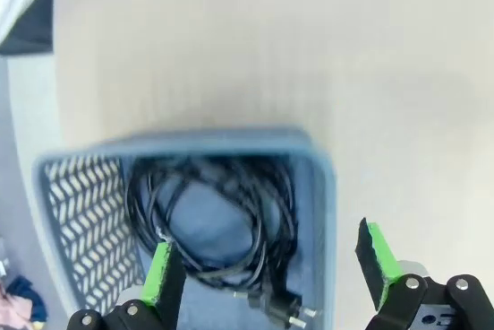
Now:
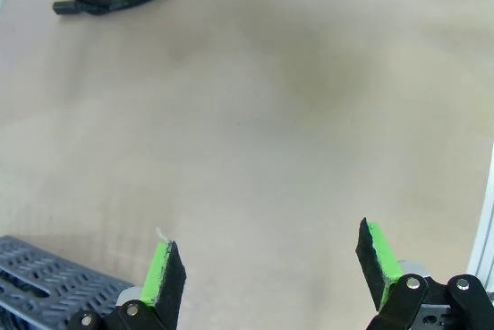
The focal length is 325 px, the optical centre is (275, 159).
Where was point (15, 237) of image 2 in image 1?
[143, 131]
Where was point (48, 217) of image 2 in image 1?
[183, 90]
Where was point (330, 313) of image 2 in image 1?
[479, 111]
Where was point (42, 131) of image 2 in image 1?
[157, 9]
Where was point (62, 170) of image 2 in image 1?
[191, 37]
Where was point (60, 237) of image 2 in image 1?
[202, 105]
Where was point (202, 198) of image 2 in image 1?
[349, 19]
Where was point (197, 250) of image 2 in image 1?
[355, 70]
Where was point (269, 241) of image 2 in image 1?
[417, 48]
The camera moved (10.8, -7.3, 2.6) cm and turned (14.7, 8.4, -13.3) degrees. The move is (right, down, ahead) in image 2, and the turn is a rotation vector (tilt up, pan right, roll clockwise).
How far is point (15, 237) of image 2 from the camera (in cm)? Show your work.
Match in image 1: (143, 131)
Lens distortion: too large to triangulate
Estimated depth ≈ 27.0 cm
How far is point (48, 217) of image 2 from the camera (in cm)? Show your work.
Match in image 1: (183, 90)
Lens distortion: too large to triangulate
Estimated depth ≈ 27.1 cm
